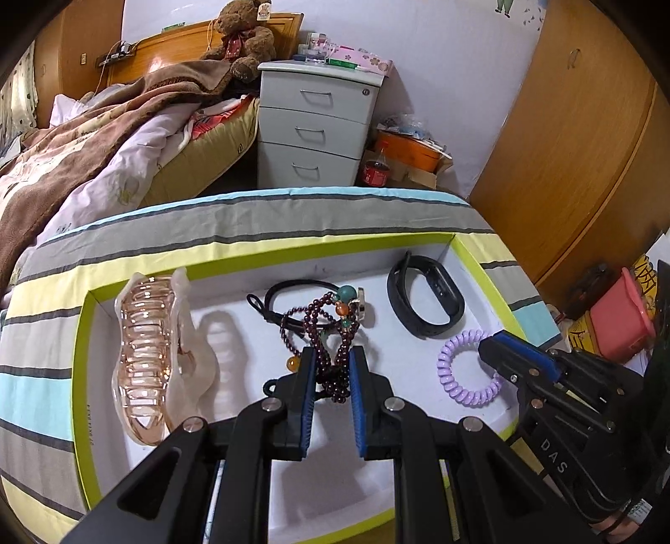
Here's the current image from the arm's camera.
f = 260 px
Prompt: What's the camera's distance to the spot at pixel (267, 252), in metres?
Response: 0.148 m

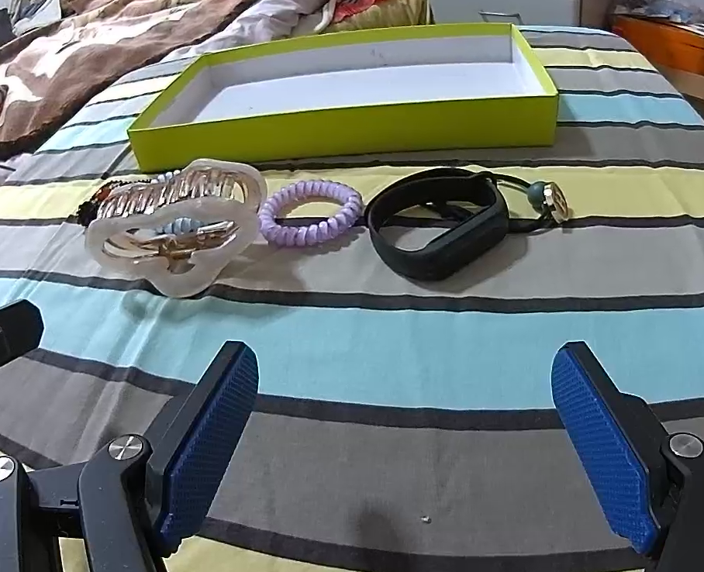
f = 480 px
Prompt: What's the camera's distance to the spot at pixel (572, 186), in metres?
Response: 0.227 m

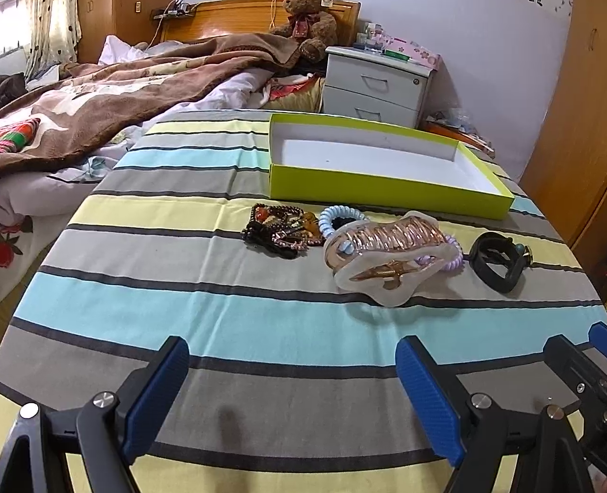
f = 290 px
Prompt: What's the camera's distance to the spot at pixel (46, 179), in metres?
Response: 0.341 m

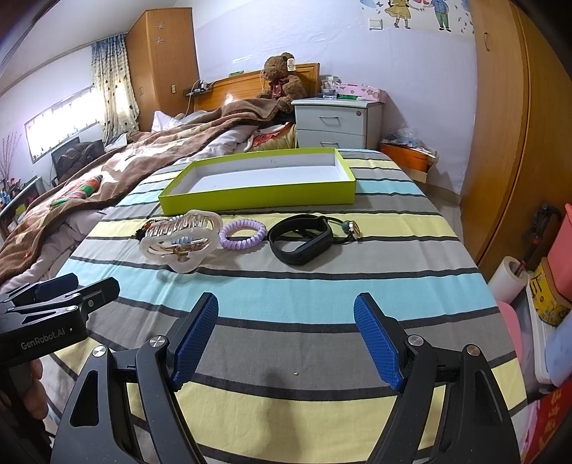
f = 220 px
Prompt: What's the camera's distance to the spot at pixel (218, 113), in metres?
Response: 1.233 m

